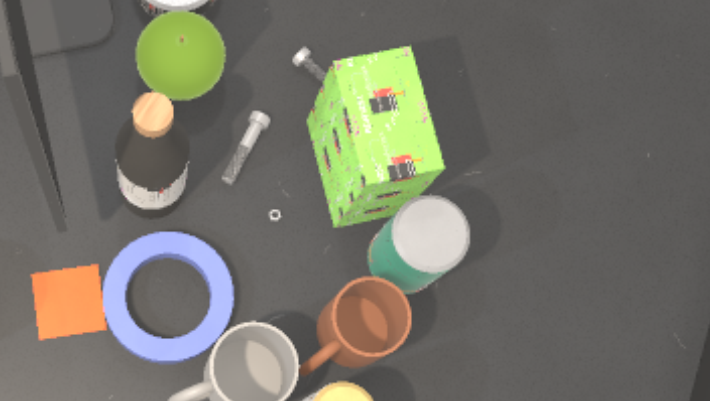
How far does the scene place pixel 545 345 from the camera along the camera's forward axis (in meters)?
1.12

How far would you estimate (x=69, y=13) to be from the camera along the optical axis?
1103 millimetres

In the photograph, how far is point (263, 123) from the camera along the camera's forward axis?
1102 mm

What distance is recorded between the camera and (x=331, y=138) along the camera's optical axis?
103.5 centimetres

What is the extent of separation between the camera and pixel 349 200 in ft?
3.34

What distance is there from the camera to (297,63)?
1.13 m

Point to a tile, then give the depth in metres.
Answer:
(69, 301), 1.049 metres

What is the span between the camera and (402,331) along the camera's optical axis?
1.02 meters

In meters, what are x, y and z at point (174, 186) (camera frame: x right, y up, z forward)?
(-0.151, 0.012, 0.991)

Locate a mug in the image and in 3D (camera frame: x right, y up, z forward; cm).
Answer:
(247,371), at (-9.6, -15.2, 106.0)

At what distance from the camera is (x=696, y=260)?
3.807 ft
